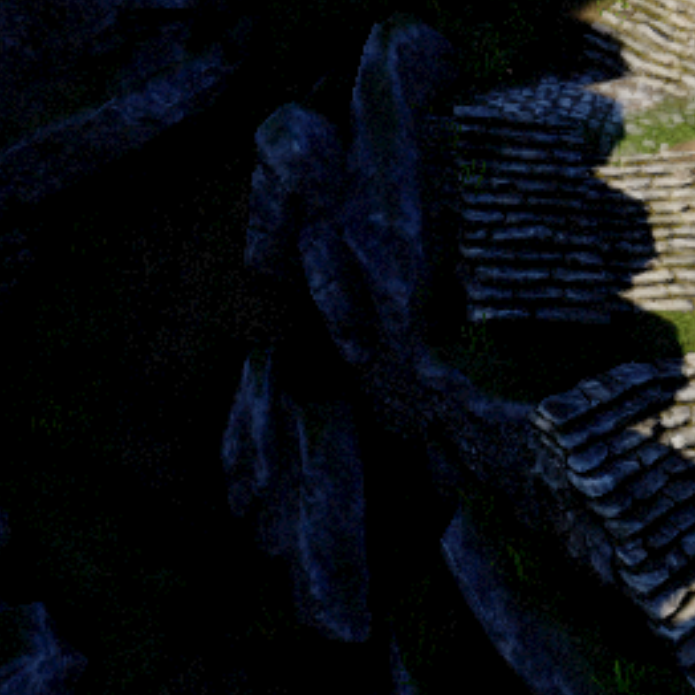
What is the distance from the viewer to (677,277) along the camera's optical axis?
1262 cm

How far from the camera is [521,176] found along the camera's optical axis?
13621 millimetres

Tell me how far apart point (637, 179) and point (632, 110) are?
1678 millimetres

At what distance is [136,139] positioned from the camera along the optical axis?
14.8m

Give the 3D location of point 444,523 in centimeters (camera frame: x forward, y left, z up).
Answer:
(1335, -160, -272)

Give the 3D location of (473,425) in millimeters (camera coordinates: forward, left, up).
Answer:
(12337, -1911, -1120)

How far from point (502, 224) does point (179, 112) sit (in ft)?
18.8

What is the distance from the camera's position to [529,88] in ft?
49.8

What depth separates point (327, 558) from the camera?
43.7 ft

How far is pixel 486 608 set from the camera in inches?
456

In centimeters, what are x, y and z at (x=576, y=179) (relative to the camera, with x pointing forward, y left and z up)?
(1366, -389, 285)

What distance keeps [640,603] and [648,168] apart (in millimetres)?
7145

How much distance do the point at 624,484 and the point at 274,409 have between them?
19.2 feet

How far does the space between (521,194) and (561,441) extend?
4585mm

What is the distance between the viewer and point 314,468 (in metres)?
13.3

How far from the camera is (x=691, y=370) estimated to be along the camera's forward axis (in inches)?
463

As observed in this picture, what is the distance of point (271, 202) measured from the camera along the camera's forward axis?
43.7ft
